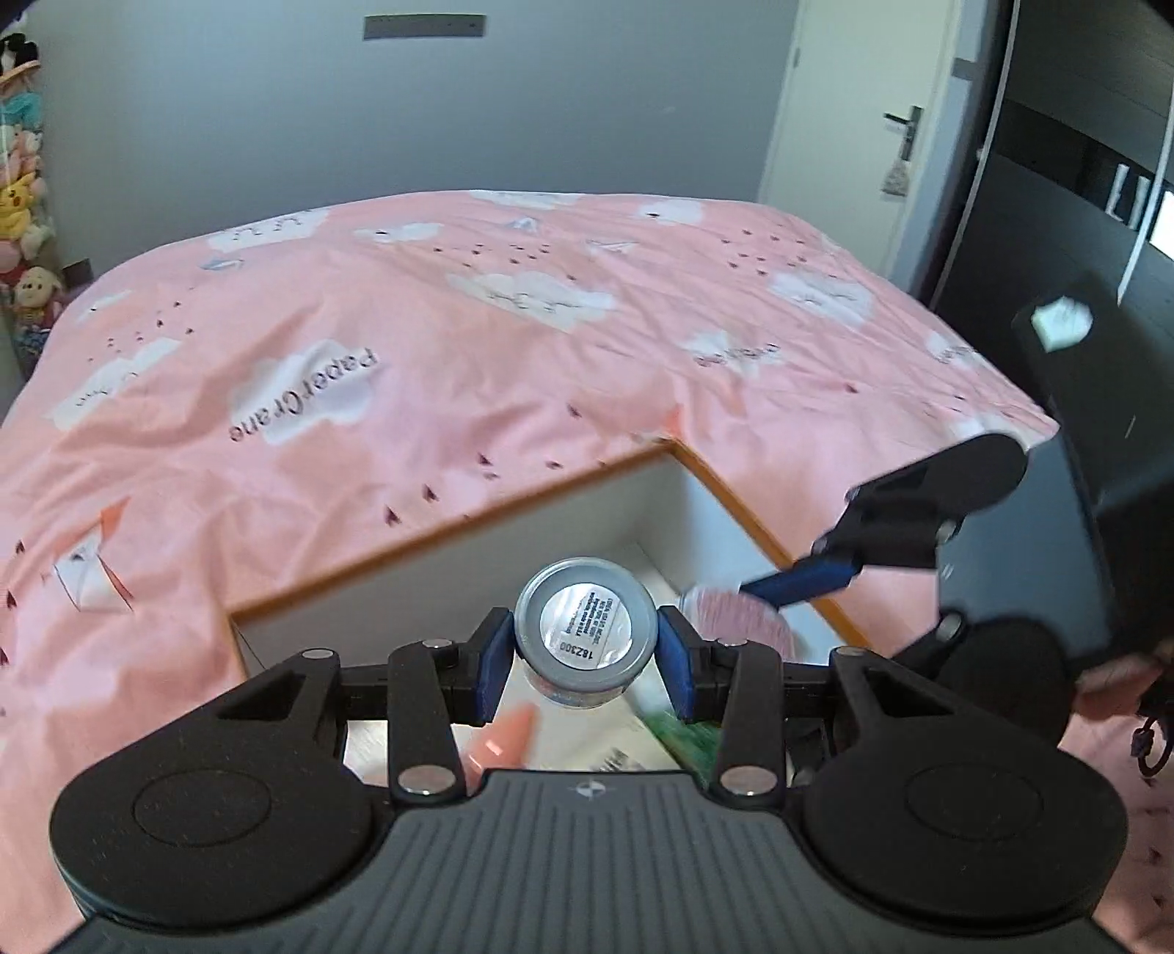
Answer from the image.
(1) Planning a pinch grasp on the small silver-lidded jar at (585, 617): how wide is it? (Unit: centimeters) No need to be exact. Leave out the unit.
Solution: 4
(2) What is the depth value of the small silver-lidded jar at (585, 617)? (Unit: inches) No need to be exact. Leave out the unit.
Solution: 6
